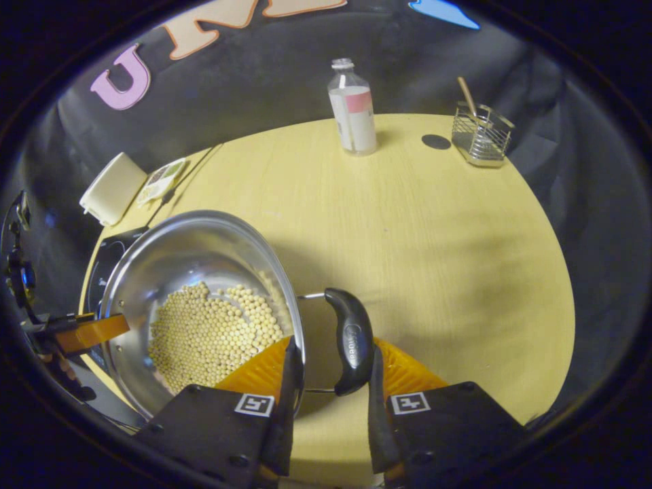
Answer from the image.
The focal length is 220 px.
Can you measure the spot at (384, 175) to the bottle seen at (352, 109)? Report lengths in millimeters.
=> Approximately 126 millimeters.
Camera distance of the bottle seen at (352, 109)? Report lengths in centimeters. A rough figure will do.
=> Approximately 26 centimeters.
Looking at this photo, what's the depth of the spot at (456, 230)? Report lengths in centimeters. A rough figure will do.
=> Approximately 24 centimeters.
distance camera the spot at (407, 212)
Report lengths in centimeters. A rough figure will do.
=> Approximately 27 centimeters.
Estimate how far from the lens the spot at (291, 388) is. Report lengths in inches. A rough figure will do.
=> Approximately 3 inches.
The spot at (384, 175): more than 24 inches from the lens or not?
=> No.
